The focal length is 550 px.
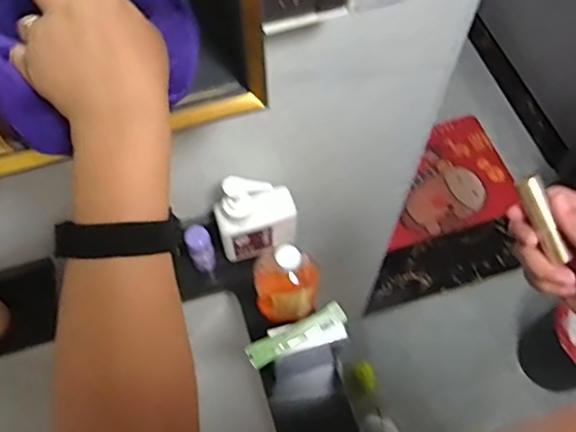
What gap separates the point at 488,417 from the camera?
162.1 centimetres

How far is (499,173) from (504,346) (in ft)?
1.891

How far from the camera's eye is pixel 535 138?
1.999 m

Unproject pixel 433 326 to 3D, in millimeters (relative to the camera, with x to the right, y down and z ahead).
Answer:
(446, 338, 1683)

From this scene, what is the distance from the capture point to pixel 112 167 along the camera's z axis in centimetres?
33.4

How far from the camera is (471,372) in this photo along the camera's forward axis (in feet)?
5.457

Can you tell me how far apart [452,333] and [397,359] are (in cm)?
19.1

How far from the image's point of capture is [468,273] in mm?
1705

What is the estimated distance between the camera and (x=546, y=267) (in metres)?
0.456

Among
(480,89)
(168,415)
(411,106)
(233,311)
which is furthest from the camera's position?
(480,89)

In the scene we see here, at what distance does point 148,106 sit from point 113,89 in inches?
0.94

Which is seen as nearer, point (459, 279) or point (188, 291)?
point (188, 291)

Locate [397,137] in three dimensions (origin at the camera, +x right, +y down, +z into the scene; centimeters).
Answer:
(16.6, -11.8, 83.5)

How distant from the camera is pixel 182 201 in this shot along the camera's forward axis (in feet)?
2.659

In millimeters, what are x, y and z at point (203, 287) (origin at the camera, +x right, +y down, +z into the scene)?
(-141, 119, 906)

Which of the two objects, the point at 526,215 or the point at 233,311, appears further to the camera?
the point at 233,311

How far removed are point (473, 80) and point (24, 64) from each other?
1999mm

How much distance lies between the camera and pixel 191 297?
89.8cm

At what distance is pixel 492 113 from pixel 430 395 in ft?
3.660

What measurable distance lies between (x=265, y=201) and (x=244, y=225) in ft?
0.145

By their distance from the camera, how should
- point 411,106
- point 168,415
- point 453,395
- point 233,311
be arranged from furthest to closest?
1. point 453,395
2. point 233,311
3. point 411,106
4. point 168,415

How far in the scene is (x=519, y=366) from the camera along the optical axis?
1642 millimetres

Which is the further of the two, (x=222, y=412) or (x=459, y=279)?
(x=459, y=279)
